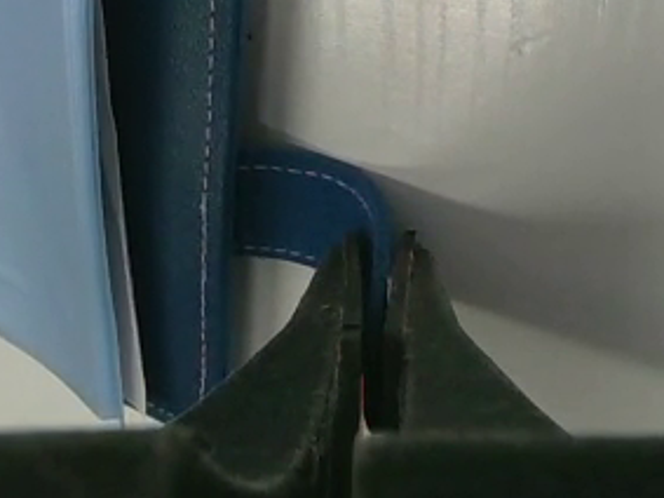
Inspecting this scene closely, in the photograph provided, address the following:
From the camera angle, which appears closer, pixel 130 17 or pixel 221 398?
pixel 221 398

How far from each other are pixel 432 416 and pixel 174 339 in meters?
0.089

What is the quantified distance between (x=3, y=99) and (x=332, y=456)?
0.095 meters

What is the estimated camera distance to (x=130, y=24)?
0.134 m

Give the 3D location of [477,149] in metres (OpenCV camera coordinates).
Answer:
(0.021, -0.015, 0.134)

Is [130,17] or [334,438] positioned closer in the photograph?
[334,438]

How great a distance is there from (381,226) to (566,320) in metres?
0.032

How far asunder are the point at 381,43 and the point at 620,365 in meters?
0.062

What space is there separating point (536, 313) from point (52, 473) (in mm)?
118

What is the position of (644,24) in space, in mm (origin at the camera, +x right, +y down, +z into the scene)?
(40, -28, 112)

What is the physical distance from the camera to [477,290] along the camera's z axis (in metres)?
0.148

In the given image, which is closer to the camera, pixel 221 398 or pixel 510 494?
pixel 510 494

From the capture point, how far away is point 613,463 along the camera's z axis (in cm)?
3.4

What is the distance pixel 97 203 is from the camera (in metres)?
0.144

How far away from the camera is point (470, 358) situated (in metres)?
0.098

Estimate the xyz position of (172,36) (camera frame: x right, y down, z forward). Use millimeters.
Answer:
(-23, -30, 132)

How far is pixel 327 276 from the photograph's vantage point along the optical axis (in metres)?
0.131

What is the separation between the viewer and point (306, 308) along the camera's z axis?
0.118 metres

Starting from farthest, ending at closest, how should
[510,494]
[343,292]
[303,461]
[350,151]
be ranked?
[350,151] → [343,292] → [303,461] → [510,494]

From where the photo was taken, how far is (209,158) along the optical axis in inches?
5.52

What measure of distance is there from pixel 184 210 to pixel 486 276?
1.91 inches

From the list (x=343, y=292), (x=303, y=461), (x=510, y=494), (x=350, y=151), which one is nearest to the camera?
(x=510, y=494)

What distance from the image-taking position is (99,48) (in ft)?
0.431
